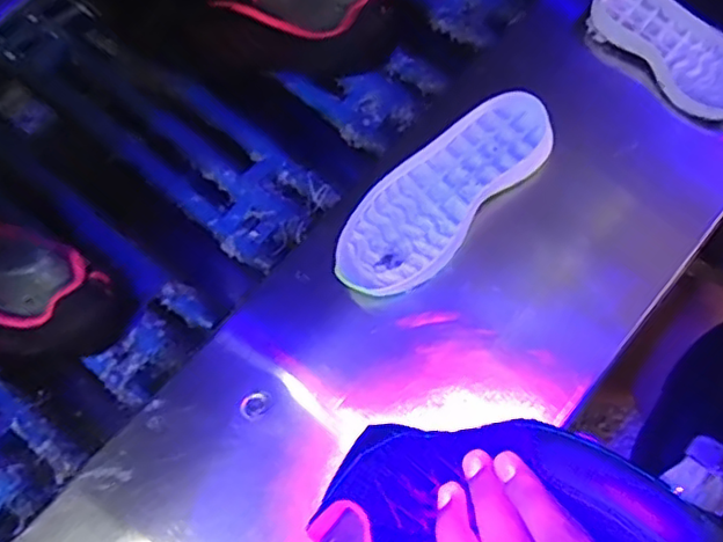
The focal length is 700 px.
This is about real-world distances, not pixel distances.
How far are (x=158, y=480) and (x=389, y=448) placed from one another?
0.649ft

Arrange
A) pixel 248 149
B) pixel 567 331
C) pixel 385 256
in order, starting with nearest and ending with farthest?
pixel 385 256
pixel 248 149
pixel 567 331

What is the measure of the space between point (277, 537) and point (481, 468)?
0.235 metres

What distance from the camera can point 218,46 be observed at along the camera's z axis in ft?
2.151

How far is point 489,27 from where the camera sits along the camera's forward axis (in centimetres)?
65.3

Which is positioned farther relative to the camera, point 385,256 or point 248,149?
point 248,149

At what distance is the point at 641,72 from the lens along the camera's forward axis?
1.868 feet

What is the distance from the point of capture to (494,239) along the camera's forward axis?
848 mm

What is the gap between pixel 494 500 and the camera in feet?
0.972

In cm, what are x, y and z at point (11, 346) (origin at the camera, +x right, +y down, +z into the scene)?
(-25.5, 5.9, 58.9)

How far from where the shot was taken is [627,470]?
270 mm

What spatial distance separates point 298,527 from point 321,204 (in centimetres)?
26.7

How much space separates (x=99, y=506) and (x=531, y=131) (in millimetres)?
415

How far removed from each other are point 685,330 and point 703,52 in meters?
0.283

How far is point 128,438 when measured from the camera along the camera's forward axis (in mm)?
539

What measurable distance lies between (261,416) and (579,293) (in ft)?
1.580

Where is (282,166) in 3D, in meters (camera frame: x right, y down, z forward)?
(-0.063, -0.091, 0.641)

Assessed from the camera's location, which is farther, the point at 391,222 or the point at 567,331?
the point at 567,331

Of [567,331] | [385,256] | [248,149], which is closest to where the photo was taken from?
[385,256]

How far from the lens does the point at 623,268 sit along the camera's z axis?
0.819 metres

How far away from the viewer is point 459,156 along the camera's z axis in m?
0.552

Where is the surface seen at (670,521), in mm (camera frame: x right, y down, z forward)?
(123, 100, 255)
